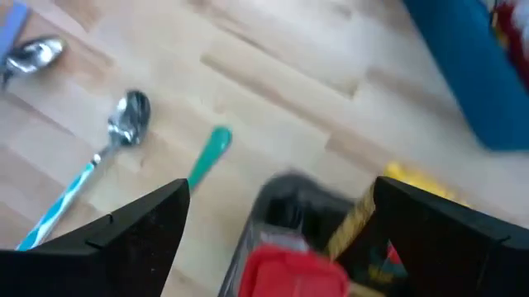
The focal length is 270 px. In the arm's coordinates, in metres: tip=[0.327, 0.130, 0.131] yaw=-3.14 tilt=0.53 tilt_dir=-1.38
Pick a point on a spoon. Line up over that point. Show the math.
Spoon: pixel (28, 58)
Going straight down, the gripper lands at: (292, 193)
Offset right in the image ≈ -0.270 m
Offset up in the image ≈ 0.136 m
Image right, in the arm's axes = (cos(yaw), sin(yaw)) = (cos(-3.14), sin(-3.14)) = (-1.000, -0.002)
Image up, in the arm's axes = (-sin(yaw), cos(yaw)) = (0.002, -1.000)
Move = offset right · image right + offset up · image up = -0.270 · (-1.000, -0.002) + 0.136 · (0.002, -1.000) = (0.270, -0.135) m
Goal = tip + move = (0.327, 0.130) + (0.270, -0.135) = (0.597, -0.005) m
Distance to move = √(0.270² + (-0.135)²) = 0.302 m
Lined up to begin with (within 0.02 m)? 0.302 ≥ 0.02, so no
